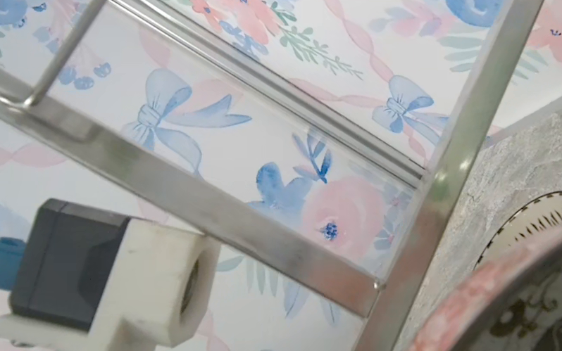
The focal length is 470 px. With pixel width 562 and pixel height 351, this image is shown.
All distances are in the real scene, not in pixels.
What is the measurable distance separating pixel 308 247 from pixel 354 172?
624 mm

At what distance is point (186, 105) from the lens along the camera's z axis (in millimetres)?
738

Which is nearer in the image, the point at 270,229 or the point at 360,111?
the point at 270,229

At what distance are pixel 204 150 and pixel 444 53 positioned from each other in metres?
0.377

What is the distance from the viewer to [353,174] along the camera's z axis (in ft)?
2.471

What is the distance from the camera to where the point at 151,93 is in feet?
2.405

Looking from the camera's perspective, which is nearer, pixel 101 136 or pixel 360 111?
pixel 101 136

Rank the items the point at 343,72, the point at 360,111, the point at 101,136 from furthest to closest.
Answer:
the point at 360,111, the point at 343,72, the point at 101,136

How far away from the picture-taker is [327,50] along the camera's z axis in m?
0.614

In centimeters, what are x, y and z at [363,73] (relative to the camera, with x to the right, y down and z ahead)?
(10.9, -12.6, 61.3)

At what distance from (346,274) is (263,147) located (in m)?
0.606

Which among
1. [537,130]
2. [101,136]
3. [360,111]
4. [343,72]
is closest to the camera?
[101,136]

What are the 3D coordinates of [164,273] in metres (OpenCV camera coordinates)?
(-0.029, 0.024, 0.134)

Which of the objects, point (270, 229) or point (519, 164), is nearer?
point (270, 229)

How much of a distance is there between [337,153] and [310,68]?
14.4cm

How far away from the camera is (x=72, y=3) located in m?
0.747

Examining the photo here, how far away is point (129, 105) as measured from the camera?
0.725 meters

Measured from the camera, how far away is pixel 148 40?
74.9 cm

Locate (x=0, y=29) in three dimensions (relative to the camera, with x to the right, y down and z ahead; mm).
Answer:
(-362, -184, 725)

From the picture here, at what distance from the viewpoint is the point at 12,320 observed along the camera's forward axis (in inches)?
5.52

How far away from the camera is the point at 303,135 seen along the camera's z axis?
2.475 feet

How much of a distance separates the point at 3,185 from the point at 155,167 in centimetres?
61.3

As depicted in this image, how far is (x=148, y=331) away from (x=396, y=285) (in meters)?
0.069
